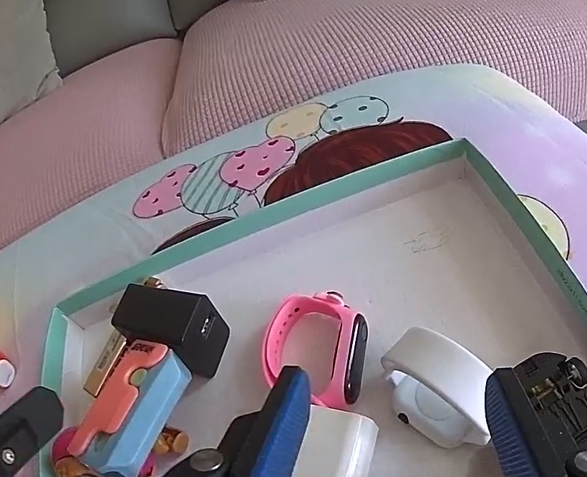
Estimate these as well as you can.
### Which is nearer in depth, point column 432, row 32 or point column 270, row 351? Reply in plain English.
When point column 432, row 32 and point column 270, row 351 are compared by distance to the camera, the closer is point column 270, row 351.

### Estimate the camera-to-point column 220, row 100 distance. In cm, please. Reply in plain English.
Point column 220, row 100 is at a depth of 47.7 centimeters.

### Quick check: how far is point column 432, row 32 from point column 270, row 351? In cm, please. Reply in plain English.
The 3D distance between point column 432, row 32 and point column 270, row 351 comes to 41.1 centimeters.

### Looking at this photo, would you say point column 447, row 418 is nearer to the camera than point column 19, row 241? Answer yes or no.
yes

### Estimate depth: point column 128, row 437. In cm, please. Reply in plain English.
Measured from the camera, point column 128, row 437 is 16.7 centimeters away.

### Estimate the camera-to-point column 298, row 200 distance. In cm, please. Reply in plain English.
Seen from the camera, point column 298, row 200 lies at a depth of 25.2 centimeters.

